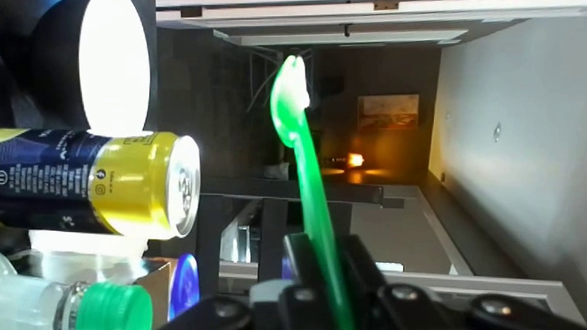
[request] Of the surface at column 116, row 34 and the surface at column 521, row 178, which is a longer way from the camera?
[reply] the surface at column 521, row 178
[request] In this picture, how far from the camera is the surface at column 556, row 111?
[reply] 12.3 ft
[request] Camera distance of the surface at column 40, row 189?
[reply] 0.9 ft
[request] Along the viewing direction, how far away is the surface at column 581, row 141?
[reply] 11.1 ft
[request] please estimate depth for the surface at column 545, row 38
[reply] 13.1 ft
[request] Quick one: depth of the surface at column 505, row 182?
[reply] 15.0 ft
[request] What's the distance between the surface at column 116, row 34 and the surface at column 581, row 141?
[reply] 11.4 ft
